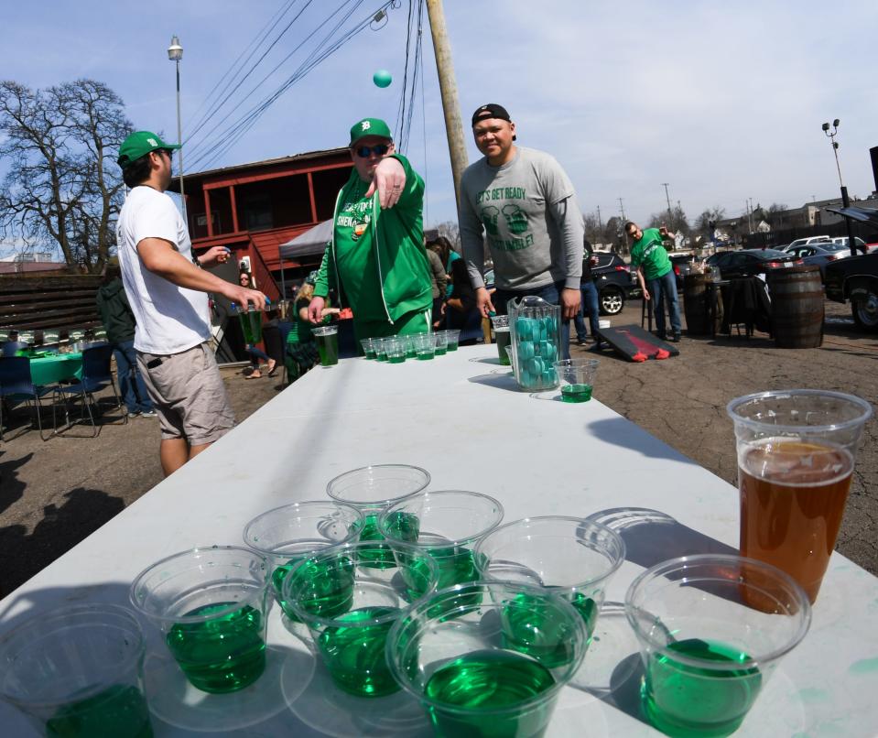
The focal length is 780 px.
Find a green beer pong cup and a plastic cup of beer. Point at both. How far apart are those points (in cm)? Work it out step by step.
Green beer pong cup: at (356, 610), depth ≈ 51.0 cm
Plastic cup of beer: at (796, 475), depth ≈ 49.4 cm
Offset in the image plane ≈ 29.4 cm
Depth offset = 51.0 − 49.4 = 1.6 cm
Total distance = √(offset in the image plane² + depth offset²) = √(29.4² + 1.6²) = 29.4 cm
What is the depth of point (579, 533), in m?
0.533
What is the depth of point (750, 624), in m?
0.488
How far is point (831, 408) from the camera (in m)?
0.516
